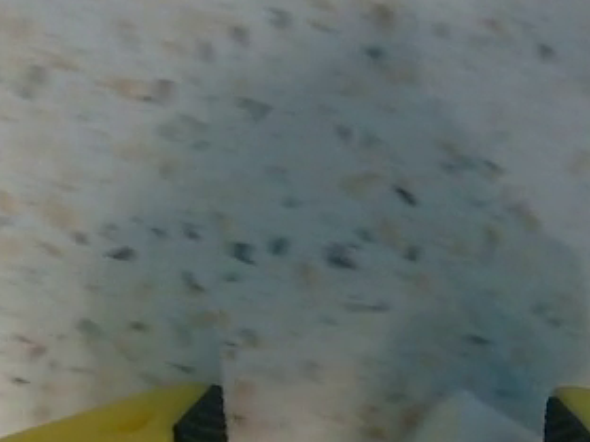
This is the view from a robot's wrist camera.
Q: distance between pixel (239, 433) and pixel (456, 327), in centimetres? approx. 3.2 cm
Say the depth of pixel (258, 163). Report lengths in centimetres. approx. 9.2 cm
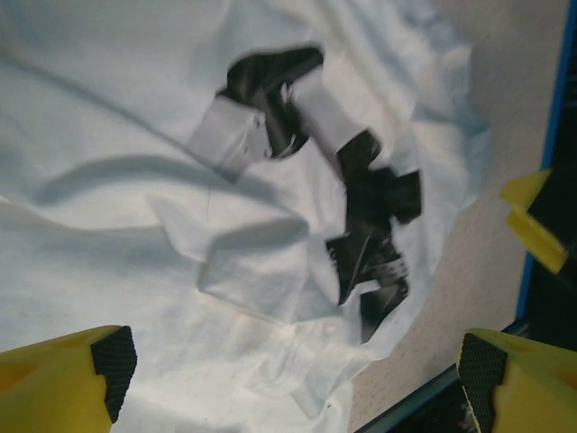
Q: distance between pixel (411, 75) and pixel (105, 218), in centimetres? approx. 25.5 cm
Say the depth of pixel (455, 161). Report lengths in centimetres. approx. 33.4 cm
